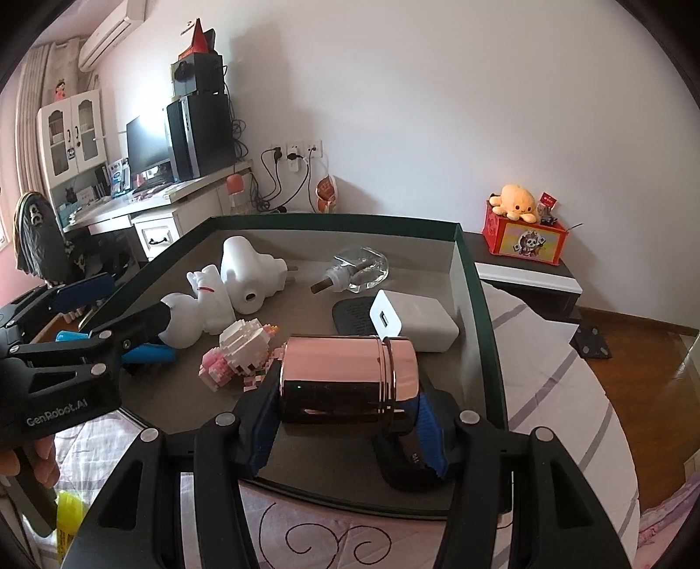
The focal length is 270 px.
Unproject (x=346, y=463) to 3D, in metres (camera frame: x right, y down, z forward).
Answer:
(0.001, 0.084, 0.121)

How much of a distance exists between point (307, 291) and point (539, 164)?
116.8 centimetres

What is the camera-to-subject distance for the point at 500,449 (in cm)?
6.3

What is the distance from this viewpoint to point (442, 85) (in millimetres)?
749

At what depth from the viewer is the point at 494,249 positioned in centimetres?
90.4

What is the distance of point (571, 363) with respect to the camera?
0.497 feet

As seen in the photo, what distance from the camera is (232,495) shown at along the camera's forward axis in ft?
0.15

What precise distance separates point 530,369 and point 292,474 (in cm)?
16.9

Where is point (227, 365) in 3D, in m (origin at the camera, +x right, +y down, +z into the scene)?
(-0.072, 0.040, 0.151)

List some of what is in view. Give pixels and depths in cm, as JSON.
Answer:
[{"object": "striped bedsheet", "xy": [546, 363], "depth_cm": 15.7}, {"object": "rose-gold canister", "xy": [347, 376], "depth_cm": 9.5}, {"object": "highlighter", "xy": [148, 352], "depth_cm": 15.7}]

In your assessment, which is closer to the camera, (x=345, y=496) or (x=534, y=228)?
(x=345, y=496)

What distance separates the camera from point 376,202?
44.54 inches

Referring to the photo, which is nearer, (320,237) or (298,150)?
(320,237)

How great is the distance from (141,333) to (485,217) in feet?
4.02

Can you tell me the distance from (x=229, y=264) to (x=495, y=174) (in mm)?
1122

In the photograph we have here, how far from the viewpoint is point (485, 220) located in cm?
101.3

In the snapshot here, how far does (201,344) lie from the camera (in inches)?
7.54

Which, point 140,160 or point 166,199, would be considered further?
point 140,160
